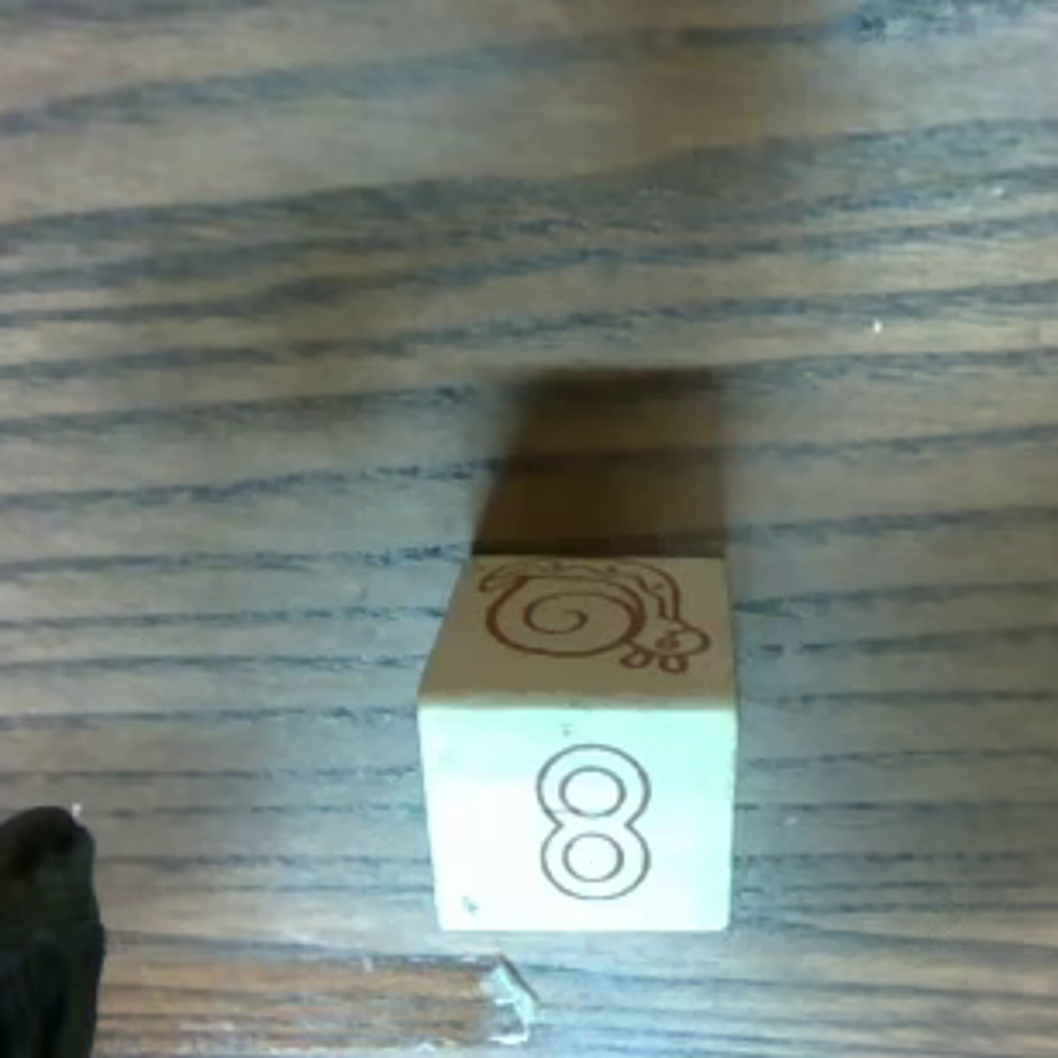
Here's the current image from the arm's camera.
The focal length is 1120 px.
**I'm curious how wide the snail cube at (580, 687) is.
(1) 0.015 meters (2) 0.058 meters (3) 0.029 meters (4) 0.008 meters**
3

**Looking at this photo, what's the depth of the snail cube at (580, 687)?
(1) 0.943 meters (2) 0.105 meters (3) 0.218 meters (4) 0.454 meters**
2

